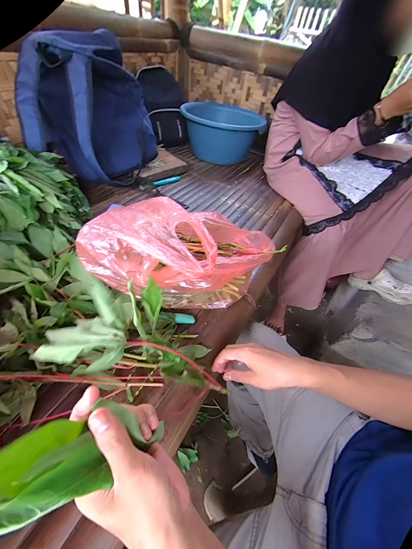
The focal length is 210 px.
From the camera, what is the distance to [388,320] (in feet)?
2.79

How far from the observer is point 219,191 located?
0.84 metres

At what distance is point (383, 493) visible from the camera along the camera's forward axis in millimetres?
266

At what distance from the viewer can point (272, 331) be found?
556mm

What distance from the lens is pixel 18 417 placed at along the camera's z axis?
1.043 ft

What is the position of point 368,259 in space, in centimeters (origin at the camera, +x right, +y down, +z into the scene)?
(66.8, -6.2, 87.8)

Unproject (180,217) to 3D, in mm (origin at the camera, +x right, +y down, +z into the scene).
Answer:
(-45, -100, 373)

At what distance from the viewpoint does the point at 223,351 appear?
390 millimetres

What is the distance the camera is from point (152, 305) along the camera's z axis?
35.2 cm

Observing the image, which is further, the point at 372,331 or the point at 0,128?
the point at 372,331

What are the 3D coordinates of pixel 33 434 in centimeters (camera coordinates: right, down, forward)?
(-12.6, 11.7, 15.7)

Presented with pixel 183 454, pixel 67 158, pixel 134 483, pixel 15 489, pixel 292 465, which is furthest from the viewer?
pixel 183 454

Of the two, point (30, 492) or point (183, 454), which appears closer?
point (30, 492)

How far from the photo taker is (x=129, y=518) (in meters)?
0.16

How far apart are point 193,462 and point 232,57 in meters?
1.65

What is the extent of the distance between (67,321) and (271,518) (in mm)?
482

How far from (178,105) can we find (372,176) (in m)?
0.82

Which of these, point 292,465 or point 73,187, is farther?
point 73,187

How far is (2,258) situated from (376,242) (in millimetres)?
1155

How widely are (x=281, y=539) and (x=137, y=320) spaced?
0.39 metres

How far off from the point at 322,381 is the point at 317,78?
822mm

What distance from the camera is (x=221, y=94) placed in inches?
41.72

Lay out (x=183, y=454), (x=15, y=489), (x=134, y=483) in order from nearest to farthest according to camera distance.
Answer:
(x=15, y=489)
(x=134, y=483)
(x=183, y=454)
